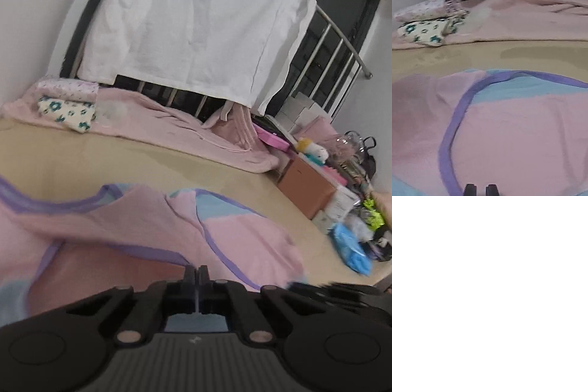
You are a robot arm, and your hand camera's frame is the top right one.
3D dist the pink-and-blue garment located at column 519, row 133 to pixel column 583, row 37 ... 36.0 centimetres
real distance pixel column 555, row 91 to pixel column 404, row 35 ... 47.9 centimetres
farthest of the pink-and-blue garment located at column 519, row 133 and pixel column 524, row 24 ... pixel column 524, row 24
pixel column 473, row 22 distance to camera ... 64.4 centimetres
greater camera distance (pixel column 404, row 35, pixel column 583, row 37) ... pixel column 404, row 35
